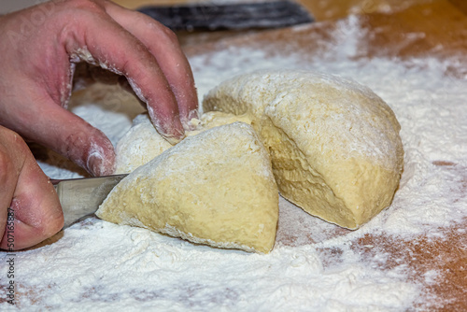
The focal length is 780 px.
> Tell me the distance from the camera to the spot at pixel (195, 239). [mm]
471
> How far apart are the spot at pixel (195, 239) and the cut dough piece seen at (320, 139) in real space, point to point, in mm?
99
> Quick one: depth of the cut dough piece seen at (320, 139), in mm?
486
